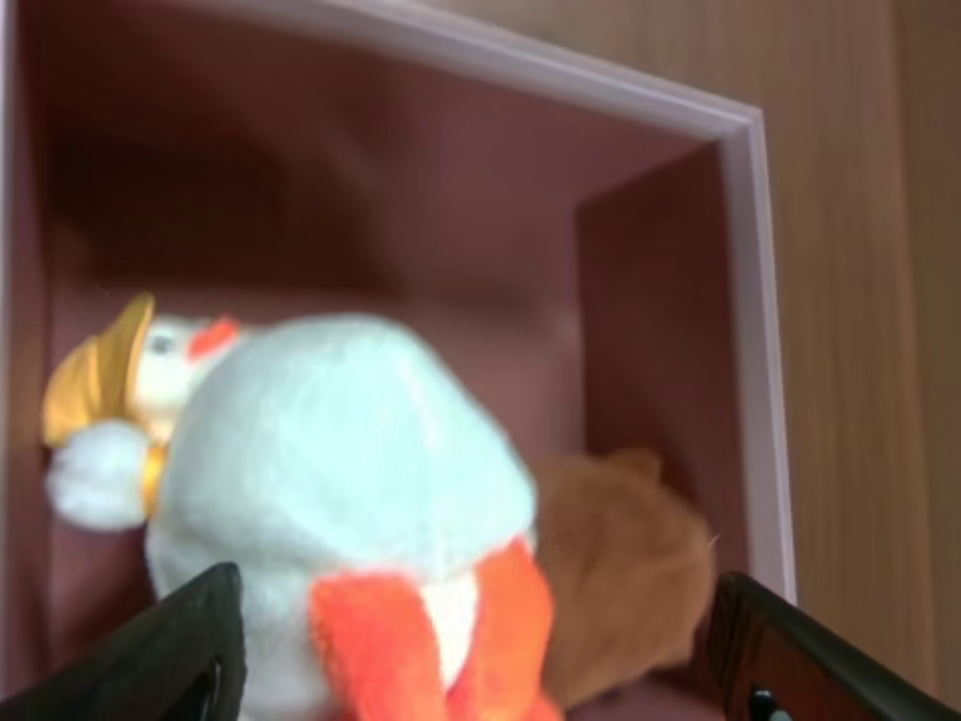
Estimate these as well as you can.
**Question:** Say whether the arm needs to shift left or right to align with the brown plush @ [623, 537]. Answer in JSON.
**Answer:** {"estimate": "right"}

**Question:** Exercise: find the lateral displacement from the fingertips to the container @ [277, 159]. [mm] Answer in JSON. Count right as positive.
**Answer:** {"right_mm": -69}

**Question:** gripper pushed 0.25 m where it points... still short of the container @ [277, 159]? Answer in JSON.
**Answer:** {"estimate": false}

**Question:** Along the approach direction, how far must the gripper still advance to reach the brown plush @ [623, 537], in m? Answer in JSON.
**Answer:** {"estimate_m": 0.06}

